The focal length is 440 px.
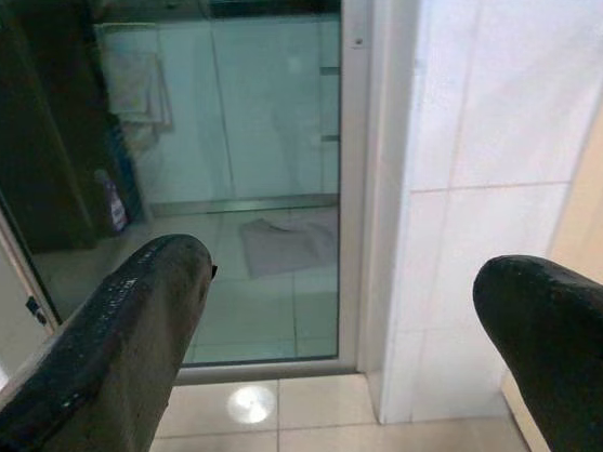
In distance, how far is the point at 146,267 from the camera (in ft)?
0.259

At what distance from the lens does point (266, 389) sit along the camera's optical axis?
94.2 cm

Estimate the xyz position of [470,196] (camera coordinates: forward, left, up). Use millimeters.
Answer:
(568, -222, 39)

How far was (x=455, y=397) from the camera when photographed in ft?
2.776

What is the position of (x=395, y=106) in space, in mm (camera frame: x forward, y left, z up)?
(534, -116, 146)

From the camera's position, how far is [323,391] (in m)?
0.922

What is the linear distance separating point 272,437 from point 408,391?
0.282 meters

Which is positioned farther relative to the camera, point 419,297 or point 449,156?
point 419,297

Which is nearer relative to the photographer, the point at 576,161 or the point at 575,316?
the point at 575,316

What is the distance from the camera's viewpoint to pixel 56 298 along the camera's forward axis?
0.925 meters

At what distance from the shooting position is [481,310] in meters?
0.101

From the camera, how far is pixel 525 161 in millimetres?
538

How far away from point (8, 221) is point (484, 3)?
83.6 cm

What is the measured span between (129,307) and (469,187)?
0.554 m

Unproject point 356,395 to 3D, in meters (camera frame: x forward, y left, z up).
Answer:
(0.913, -0.117, -0.355)

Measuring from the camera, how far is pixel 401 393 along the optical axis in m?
0.839

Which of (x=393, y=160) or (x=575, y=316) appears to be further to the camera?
(x=393, y=160)

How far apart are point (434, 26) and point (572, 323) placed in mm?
457

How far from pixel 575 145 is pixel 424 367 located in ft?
1.513

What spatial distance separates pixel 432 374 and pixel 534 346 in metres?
0.797

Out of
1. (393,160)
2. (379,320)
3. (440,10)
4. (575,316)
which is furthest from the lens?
(379,320)

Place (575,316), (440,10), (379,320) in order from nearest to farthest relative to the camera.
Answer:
(575,316) → (440,10) → (379,320)

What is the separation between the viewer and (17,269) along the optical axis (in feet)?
2.721
